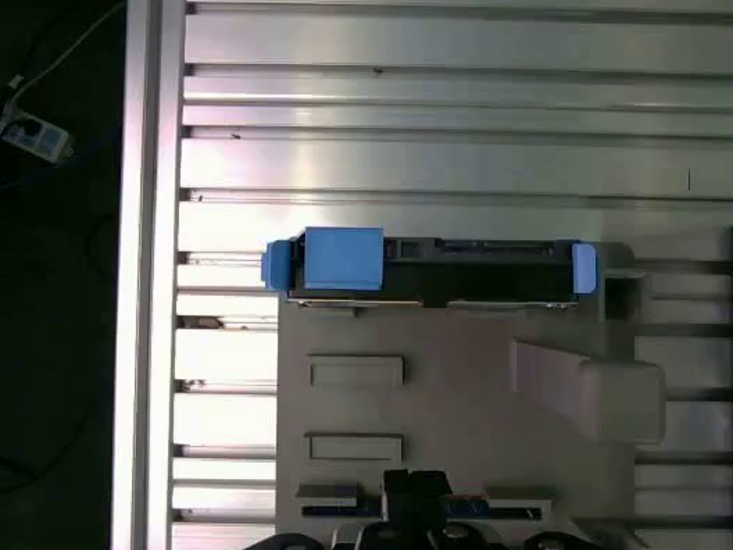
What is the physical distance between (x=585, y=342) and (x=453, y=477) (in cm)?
11.4

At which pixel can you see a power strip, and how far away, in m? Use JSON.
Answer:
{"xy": [20, 125], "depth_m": 1.163}

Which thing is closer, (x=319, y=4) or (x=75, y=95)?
(x=319, y=4)

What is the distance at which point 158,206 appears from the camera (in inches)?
13.69

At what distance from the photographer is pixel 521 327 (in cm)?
33.0

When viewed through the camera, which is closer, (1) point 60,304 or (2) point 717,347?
(2) point 717,347

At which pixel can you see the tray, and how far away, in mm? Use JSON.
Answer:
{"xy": [464, 406], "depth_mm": 328}

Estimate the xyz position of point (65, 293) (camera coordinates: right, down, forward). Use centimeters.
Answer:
(-63.2, 4.0, 116.1)

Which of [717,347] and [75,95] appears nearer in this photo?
[717,347]

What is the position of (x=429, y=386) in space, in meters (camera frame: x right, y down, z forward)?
(0.038, 0.067, 0.329)

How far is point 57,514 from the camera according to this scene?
44.95 inches

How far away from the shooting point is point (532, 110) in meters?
0.34

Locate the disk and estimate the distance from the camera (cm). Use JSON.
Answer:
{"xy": [435, 261], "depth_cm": 18.7}

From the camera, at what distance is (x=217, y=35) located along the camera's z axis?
35.2 centimetres

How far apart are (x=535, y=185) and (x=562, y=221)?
0.03 m

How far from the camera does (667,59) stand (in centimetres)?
34.5

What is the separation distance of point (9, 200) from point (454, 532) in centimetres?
132.9

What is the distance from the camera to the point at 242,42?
352mm

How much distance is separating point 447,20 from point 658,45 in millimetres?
135

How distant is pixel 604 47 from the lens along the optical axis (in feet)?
1.14
